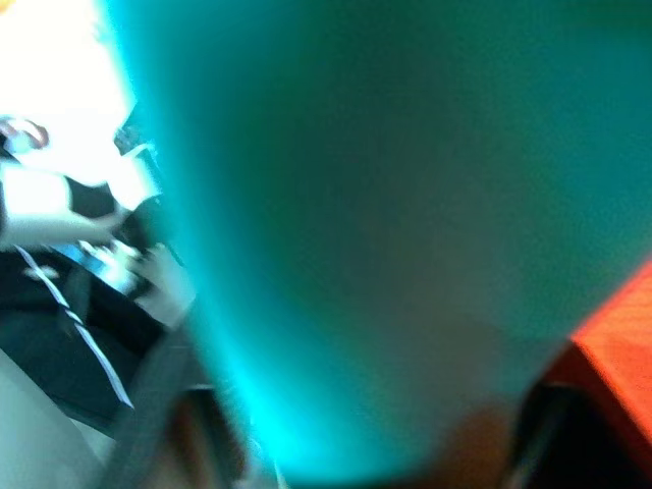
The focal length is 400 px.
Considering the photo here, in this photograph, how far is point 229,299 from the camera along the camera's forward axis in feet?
0.209

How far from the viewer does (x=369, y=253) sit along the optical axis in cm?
6.2

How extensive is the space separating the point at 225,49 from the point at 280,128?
12mm

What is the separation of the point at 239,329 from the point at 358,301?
20mm

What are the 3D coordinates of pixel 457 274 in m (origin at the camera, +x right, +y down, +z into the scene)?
(0.022, 0.005, 0.064)

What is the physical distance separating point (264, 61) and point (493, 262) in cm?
4.6

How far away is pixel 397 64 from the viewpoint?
54 millimetres

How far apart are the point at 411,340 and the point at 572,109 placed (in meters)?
0.044

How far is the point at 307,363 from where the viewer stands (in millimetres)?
67

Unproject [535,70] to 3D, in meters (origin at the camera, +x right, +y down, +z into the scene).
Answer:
(0.031, -0.025, 0.057)

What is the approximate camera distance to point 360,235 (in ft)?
0.199

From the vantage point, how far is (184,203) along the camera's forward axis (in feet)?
0.194

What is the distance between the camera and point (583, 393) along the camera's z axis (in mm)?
65

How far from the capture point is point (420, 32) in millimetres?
53

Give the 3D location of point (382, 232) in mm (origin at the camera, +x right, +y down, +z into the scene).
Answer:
(9, -2, 61)

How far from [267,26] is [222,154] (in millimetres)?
18

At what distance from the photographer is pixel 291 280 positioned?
0.204ft

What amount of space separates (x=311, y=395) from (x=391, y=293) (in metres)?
0.023
